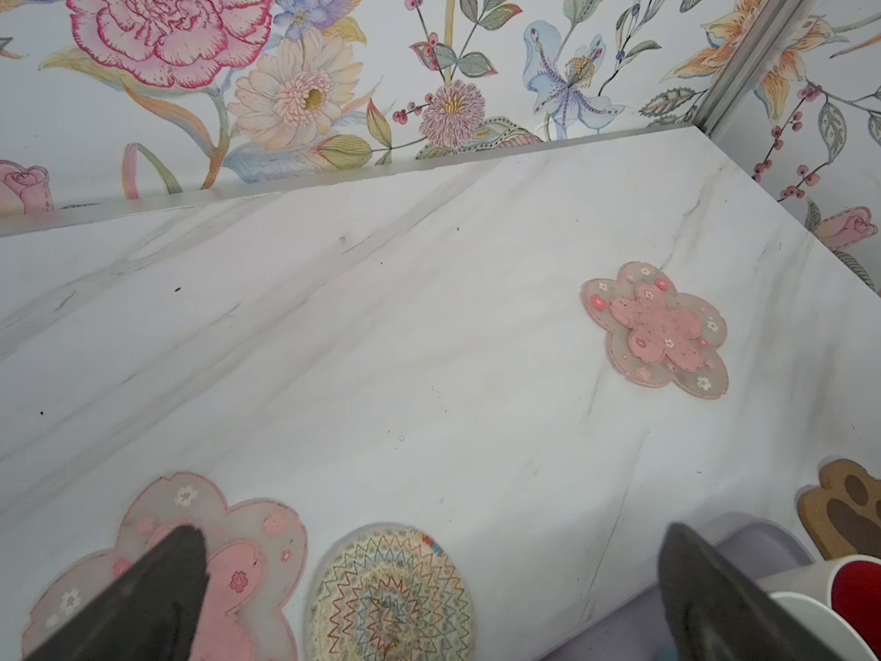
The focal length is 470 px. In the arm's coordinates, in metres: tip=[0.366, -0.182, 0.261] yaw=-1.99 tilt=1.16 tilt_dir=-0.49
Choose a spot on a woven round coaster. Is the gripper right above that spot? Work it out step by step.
Woven round coaster: at (390, 621)
Spot straight below the gripper: (365, 656)
Offset right in the picture ≈ 0.015 m
Offset up in the picture ≈ 0.016 m
Picture right, in the arm's axes = (cos(yaw), sin(yaw)) = (cos(-1.99), sin(-1.99)) = (-0.407, -0.913)
Picture up, in the arm's axes = (-sin(yaw), cos(yaw)) = (0.913, -0.407)
Move = offset right × picture right + offset up × picture up = 0.015 × (-0.407, -0.913) + 0.016 × (0.913, -0.407) = (0.009, -0.020) m
Goal = tip + move = (0.366, -0.182) + (0.009, -0.020) = (0.375, -0.202) m
Distance to move = √(0.009² + (-0.020)²) = 0.022 m
Lined up (within 0.02 m)? 0.022 ≥ 0.02, so no
